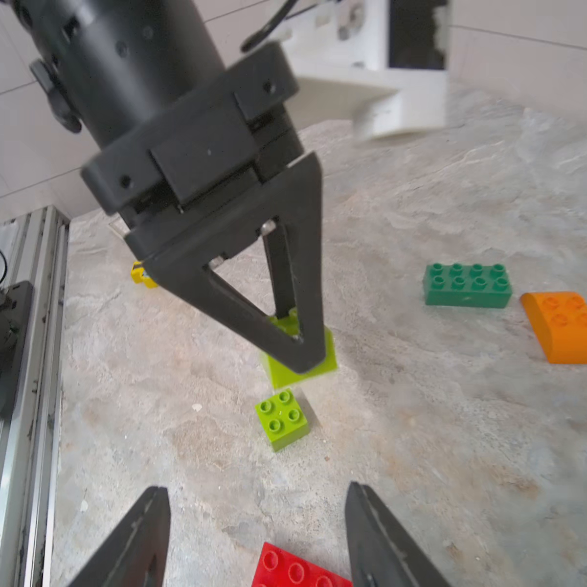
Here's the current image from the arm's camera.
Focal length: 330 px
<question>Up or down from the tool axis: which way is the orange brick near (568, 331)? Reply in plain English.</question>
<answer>In the tool frame, pointing straight at the orange brick near (568, 331) requires the gripper to move down.</answer>
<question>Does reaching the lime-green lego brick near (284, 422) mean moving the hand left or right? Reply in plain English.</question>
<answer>Aligning the TCP with the lime-green lego brick near (284, 422) requires a shift to the right.</answer>
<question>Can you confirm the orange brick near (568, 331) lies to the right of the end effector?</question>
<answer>Yes</answer>
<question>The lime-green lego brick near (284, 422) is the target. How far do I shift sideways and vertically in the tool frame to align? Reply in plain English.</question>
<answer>In gripper coordinates, pointing the fingers straight at the lime-green lego brick near (284, 422) calls for a shift of 21 millimeters right and 97 millimeters down.</answer>
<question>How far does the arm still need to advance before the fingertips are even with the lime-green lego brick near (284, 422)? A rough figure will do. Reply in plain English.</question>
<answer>Along the tool axis, the lime-green lego brick near (284, 422) sits beyond the tool tip by 128 millimeters.</answer>
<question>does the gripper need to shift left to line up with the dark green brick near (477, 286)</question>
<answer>No</answer>
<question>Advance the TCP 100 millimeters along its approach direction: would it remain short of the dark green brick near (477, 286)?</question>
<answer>Yes</answer>
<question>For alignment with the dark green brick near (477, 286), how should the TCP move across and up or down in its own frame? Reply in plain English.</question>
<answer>The sideways and vertical offset from the gripper's axis to the dark green brick near (477, 286) is 192 millimeters right and 23 millimeters down.</answer>
